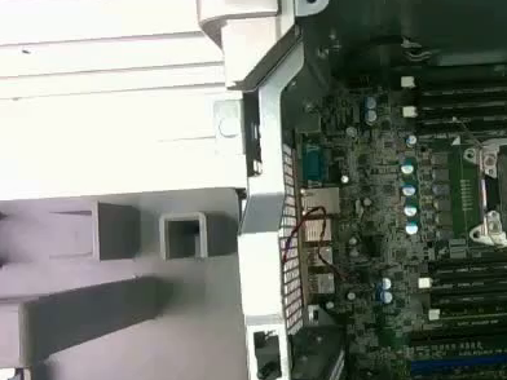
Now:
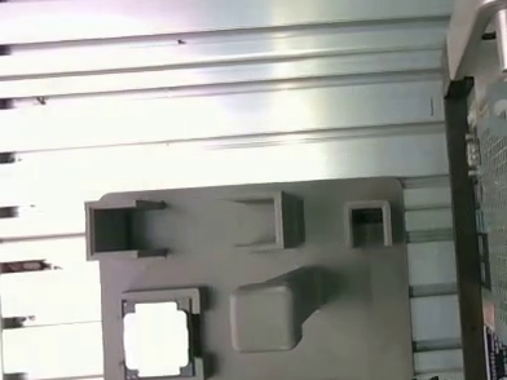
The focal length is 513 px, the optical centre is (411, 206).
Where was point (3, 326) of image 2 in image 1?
out of view
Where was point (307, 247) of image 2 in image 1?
[142, 257]
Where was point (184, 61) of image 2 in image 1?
[28, 72]
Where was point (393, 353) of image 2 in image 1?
[228, 362]
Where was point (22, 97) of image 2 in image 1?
out of view
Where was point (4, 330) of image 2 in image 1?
out of view
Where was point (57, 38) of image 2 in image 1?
out of view
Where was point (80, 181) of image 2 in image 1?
out of view
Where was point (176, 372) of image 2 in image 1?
out of view
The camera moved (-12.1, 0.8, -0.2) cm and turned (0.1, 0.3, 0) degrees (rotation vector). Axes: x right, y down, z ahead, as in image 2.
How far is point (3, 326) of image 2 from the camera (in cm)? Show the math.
Match in image 1: out of view, so can't triangulate
Depth ≈ 36.5 cm
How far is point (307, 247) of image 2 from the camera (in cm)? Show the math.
Match in image 1: (142, 257)
Lens distortion: small
Without the rotation = (142, 257) rotated by (-0.1, -0.3, 0) degrees = (139, 258)
Disparity in x = 139 - 307 = -168 px
Pixels from centre = 139 - 411 = -272 px
Depth = (focal length × move right - pixels from centre × move ahead) / disparity = (513 × (-12.1) - (-272) × (-0.2)) / (-168) = (-6207.3 - 54.4) / (-168) = -6261.7 / (-168) = 37.3 cm
